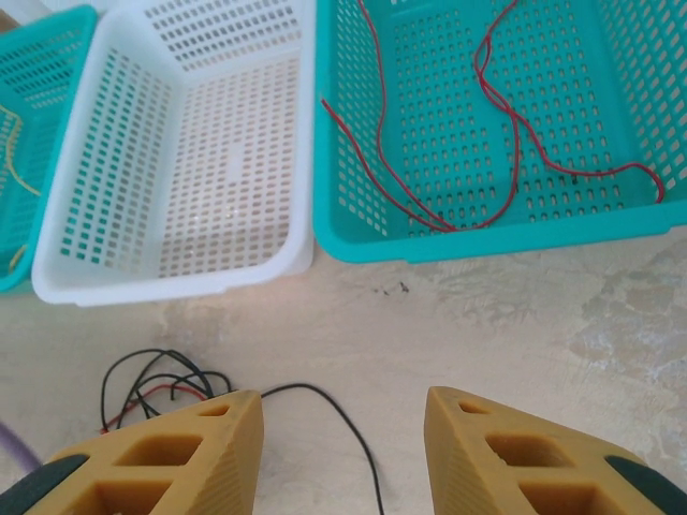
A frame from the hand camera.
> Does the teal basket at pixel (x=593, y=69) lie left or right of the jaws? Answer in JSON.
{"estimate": "right"}
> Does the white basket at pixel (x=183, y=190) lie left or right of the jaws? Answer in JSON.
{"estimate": "left"}
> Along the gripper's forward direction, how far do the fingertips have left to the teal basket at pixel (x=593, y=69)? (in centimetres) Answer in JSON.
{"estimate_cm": 33}
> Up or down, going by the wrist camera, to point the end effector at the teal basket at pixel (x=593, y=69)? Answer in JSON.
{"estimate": "up"}
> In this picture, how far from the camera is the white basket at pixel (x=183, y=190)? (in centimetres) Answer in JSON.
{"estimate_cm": 48}
